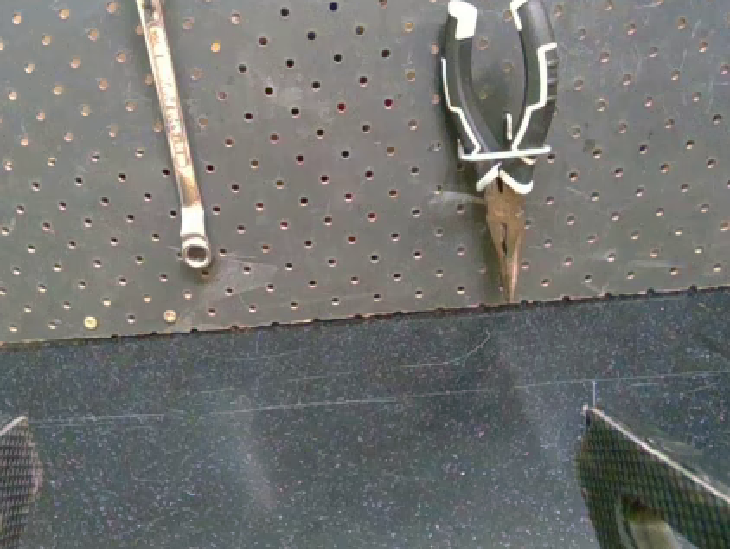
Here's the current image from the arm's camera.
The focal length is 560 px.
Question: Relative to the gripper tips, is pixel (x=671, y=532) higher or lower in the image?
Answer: Lower.

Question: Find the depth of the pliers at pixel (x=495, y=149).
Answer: Roughly 30.5 cm.

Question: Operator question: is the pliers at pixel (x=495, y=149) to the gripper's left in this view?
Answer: No.

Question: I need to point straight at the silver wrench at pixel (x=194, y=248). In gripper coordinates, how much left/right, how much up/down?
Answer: Left: 7.3 cm, down: 8.1 cm.

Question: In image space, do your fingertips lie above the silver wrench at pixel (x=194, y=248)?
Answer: No.

